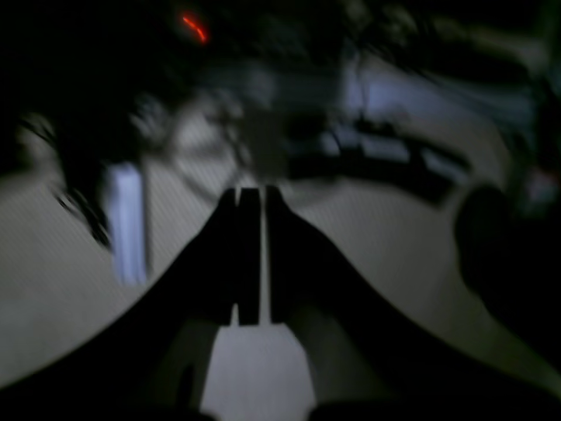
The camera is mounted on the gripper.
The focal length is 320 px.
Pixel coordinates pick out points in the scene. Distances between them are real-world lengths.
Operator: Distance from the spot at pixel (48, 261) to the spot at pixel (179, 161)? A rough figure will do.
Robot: approximately 353 mm
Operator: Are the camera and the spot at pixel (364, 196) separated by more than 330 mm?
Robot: yes
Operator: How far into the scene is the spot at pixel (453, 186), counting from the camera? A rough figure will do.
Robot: approximately 643 mm
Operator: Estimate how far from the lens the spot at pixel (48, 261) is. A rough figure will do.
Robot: approximately 631 mm
